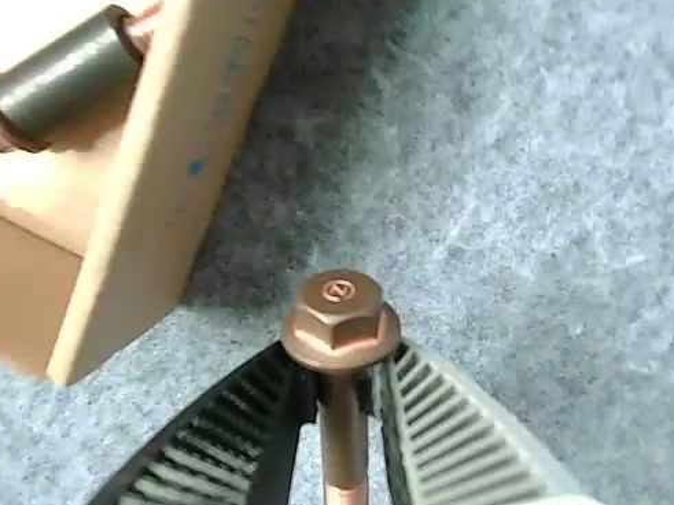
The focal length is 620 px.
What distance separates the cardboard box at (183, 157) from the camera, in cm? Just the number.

12.4

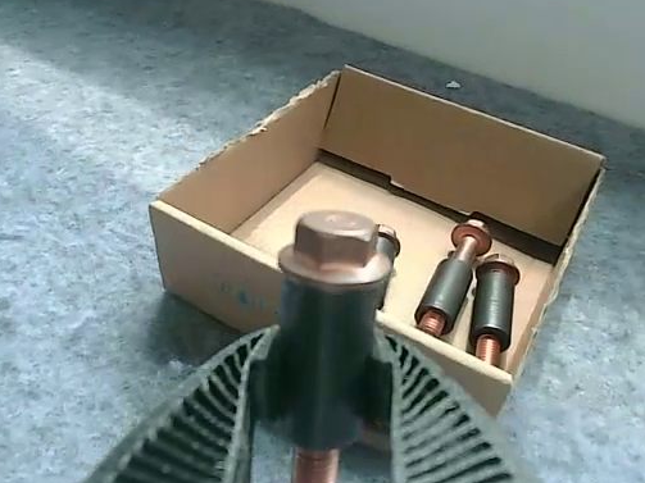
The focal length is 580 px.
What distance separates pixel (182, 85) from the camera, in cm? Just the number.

40.5

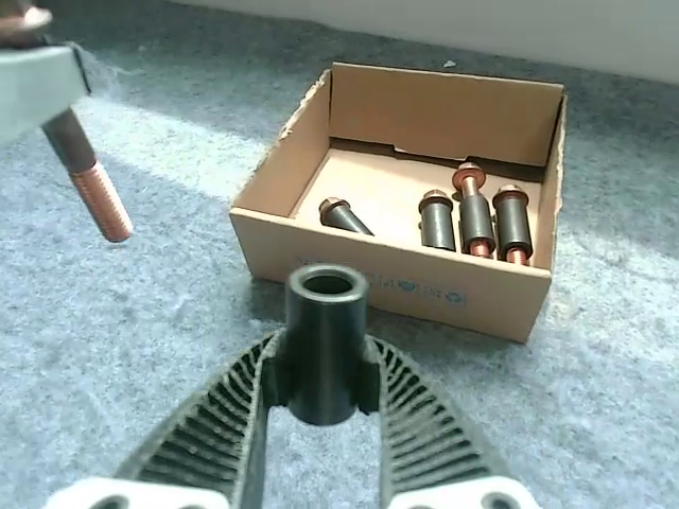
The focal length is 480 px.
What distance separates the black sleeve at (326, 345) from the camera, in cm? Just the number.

10.4

